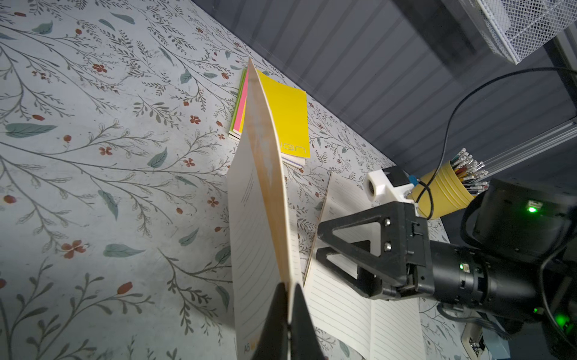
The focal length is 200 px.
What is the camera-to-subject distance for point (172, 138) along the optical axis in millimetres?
284

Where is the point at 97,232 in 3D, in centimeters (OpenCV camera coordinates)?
(-18.2, 4.7, 19.3)

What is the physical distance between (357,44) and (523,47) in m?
0.327

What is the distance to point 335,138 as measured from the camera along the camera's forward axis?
0.568 m

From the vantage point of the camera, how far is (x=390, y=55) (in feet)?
1.805

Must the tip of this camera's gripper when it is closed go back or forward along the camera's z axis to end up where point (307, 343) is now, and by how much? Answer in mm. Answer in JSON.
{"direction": "back", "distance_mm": 33}

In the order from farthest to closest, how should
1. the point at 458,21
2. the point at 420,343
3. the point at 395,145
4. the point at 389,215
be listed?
the point at 395,145 → the point at 458,21 → the point at 420,343 → the point at 389,215

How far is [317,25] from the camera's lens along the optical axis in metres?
0.528

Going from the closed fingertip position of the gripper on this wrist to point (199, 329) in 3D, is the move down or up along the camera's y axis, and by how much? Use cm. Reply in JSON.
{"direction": "down", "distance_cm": 8.9}

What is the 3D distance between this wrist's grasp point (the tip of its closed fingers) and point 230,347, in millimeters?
169

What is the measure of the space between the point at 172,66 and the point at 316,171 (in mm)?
327

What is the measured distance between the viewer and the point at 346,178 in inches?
19.72

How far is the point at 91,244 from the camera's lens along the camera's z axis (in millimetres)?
187

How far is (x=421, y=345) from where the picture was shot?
36.5cm

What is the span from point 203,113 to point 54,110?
0.167 m

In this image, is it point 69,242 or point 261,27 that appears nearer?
point 69,242

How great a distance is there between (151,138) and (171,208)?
0.097m

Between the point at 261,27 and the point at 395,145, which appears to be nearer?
the point at 261,27

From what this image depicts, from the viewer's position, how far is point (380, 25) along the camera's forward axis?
0.508m

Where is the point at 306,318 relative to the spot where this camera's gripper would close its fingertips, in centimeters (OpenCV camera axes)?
(0.6, -0.4, -2.3)

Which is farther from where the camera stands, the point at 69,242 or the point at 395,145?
the point at 395,145

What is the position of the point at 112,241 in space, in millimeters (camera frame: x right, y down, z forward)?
(-171, 56, 196)

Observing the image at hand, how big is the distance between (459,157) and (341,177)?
0.311 meters

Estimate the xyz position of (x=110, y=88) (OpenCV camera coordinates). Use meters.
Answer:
(-0.237, -0.115, 0.268)

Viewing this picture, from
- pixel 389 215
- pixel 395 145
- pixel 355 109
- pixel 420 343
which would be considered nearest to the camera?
pixel 389 215

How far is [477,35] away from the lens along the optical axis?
49.4 centimetres

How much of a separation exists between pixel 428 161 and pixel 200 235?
2.756 ft
